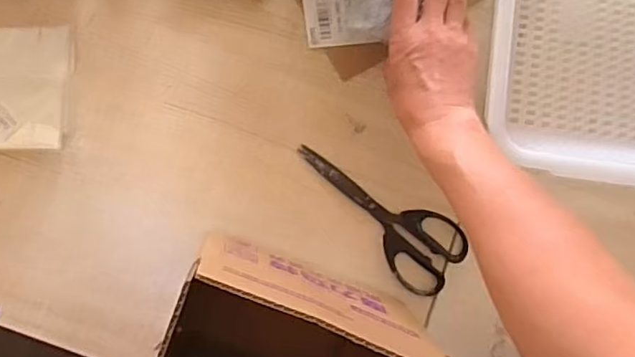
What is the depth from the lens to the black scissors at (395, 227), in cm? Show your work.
Edges: (300, 145), (443, 288)
Actual span across the view ≈ 20.9 cm
Span in the image = √((443 − 300)² + (288 − 145)²) = 202 px
Focal length ≈ 570 px
Depth = focal length × actual span / span in the image = 570 × 20.9 / 202 = 59.0 cm
